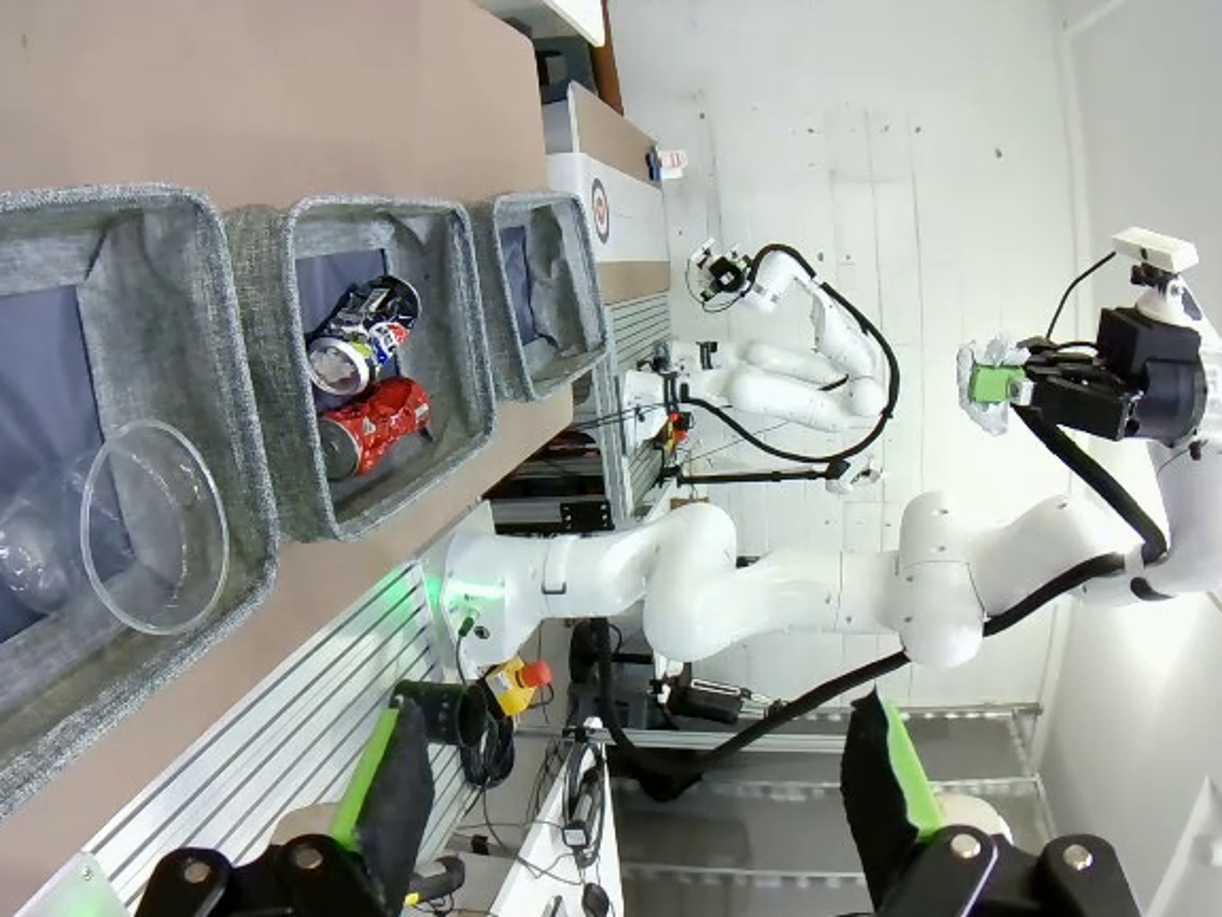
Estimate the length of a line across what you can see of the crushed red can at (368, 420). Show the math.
True size ≈ 4.4 cm
Edge pixels: (358, 402), (386, 452)
Size in the image = √((386 − 358)² + (452 − 402)²) = 57 px
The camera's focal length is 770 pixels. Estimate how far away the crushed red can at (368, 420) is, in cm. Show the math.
Distance from the camera = focal length × true size ÷ size in the image = 770 × 4.4 ÷ 57 = 59.4 cm
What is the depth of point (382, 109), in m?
0.632
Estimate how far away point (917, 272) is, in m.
3.445
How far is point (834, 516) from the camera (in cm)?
394.5
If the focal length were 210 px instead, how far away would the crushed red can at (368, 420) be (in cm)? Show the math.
Distance from the camera = focal length × true size ÷ size in the image = 210 × 4.4 ÷ 57 = 16.2 cm
